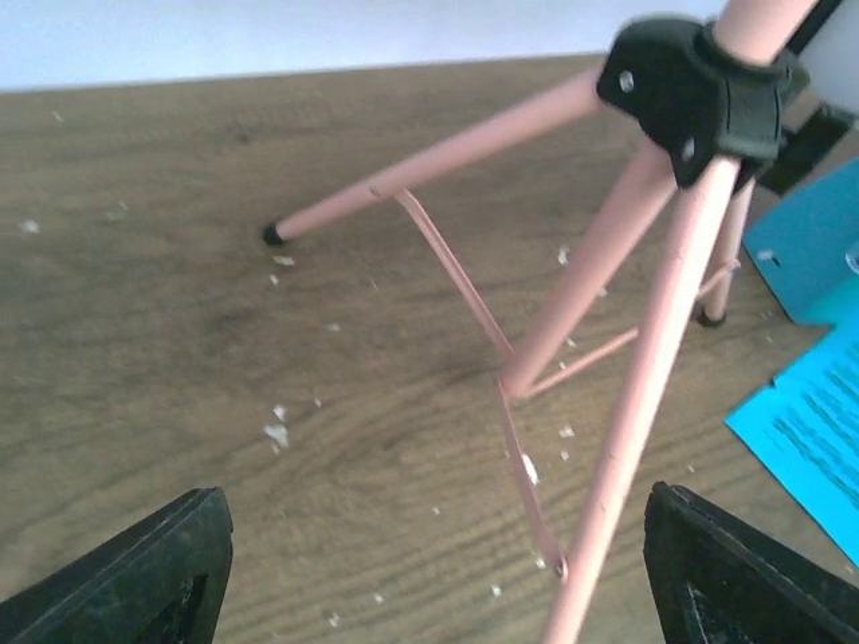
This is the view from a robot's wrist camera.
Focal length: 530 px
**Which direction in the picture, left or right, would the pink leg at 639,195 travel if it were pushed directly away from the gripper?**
Right.

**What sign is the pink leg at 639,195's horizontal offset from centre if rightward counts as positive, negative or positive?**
Positive.

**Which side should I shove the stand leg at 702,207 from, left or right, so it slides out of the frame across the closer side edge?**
Left.

